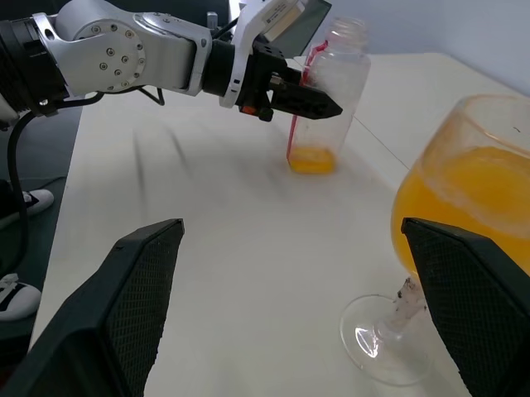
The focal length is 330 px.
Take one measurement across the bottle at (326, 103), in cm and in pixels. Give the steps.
True span ≈ 15.7 cm
Endpoints: (306, 172), (351, 19)
Apparent span = √((351 − 306)² + (172 − 19)²) = 159 px
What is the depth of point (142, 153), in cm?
37.8
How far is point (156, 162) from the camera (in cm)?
36.7
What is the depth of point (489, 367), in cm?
6.5
